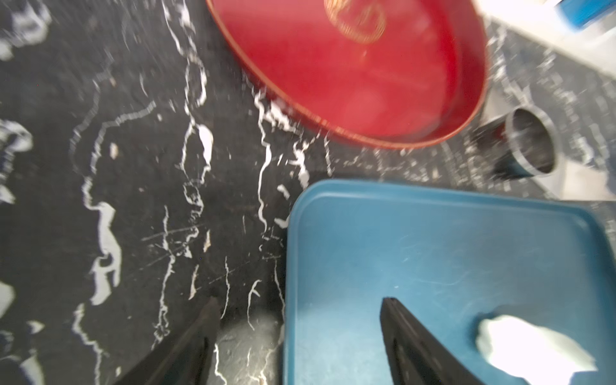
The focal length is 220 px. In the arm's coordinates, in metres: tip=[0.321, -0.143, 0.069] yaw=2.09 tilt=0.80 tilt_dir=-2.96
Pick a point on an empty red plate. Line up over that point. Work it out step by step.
Empty red plate: at (366, 83)
Going straight down, the gripper lands at: (276, 290)
Gap right in the image ≈ 0.082 m
Gap up in the image ≈ 0.169 m
Image right, in the arm's axes = (cos(yaw), sin(yaw)) = (cos(2.09), sin(2.09)) = (-0.496, 0.868)
Image up, in the arm's axes = (-sin(yaw), cos(yaw)) = (-0.868, -0.496)
Move = gap right × image right + gap up × image up = 0.082 × (-0.496, 0.868) + 0.169 × (-0.868, -0.496) = (-0.187, -0.013) m
New position = tip + move = (0.321, -0.143) + (-0.187, -0.013) = (0.134, -0.156) m
Distance to move = √((-0.187)² + (-0.013)²) = 0.187 m
Lined up to begin with (within 0.02 m)? 0.187 ≥ 0.02, so no
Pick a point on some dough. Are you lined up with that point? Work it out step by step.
Dough: at (526, 347)
Going straight down, the gripper lands at: (276, 290)
Gap right in the image ≈ 0.196 m
Gap up in the image ≈ -0.045 m
Image right, in the arm's axes = (cos(yaw), sin(yaw)) = (cos(2.09), sin(2.09)) = (-0.496, 0.868)
Image up, in the arm's axes = (-sin(yaw), cos(yaw)) = (-0.868, -0.496)
Move = gap right × image right + gap up × image up = 0.196 × (-0.496, 0.868) + (-0.045) × (-0.868, -0.496) = (-0.058, 0.192) m
New position = tip + move = (0.321, -0.143) + (-0.058, 0.192) = (0.263, 0.049) m
Distance to move = √((-0.058)² + 0.192²) = 0.201 m
Lined up (within 0.02 m)? 0.201 ≥ 0.02, so no
